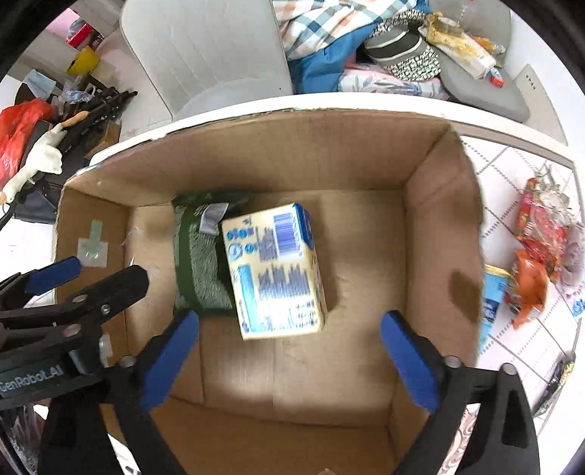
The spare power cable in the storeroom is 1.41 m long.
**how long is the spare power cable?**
The spare power cable is 1.41 m long.

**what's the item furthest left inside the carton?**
a dark green soft pack

**Let me know whether the open cardboard box at (438, 224) is farther from the camera than 24 cm. (Y/N)**
N

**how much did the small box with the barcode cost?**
can't tell from the photo

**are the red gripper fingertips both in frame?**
both in frame, but they're blue

